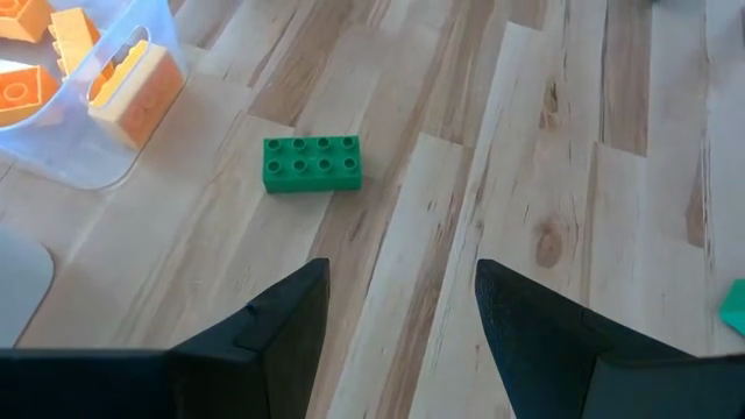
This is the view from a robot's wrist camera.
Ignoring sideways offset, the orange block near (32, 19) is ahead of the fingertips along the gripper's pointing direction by twenty-one centimetres.
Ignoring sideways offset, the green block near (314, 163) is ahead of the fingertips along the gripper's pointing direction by fifteen centimetres.
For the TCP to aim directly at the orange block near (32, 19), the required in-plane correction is twenty-six centimetres left and nine centimetres up.
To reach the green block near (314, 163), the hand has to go left.
